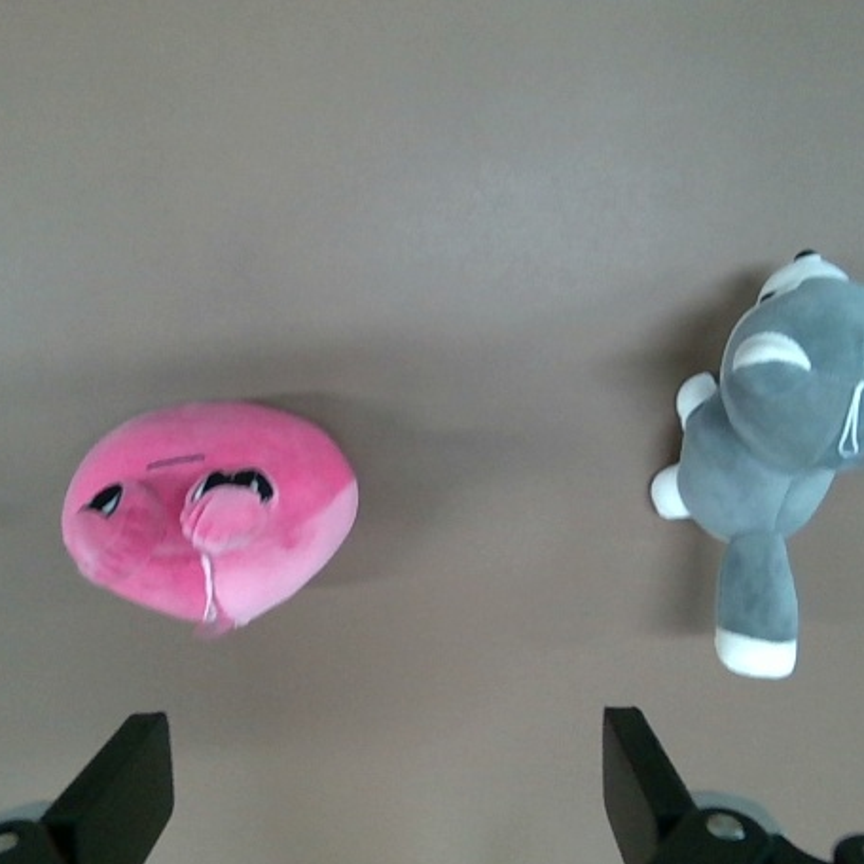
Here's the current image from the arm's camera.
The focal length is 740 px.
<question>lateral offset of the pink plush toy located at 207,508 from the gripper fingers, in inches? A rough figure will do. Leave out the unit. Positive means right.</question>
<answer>-4</answer>
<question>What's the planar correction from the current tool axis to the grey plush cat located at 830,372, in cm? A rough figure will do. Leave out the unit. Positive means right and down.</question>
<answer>23, -8</answer>
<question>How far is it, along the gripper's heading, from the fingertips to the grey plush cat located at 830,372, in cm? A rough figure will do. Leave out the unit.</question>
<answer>25</answer>
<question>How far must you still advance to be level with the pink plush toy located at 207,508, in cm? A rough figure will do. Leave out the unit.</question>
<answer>22</answer>
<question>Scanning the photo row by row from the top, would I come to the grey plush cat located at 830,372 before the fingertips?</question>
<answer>yes</answer>
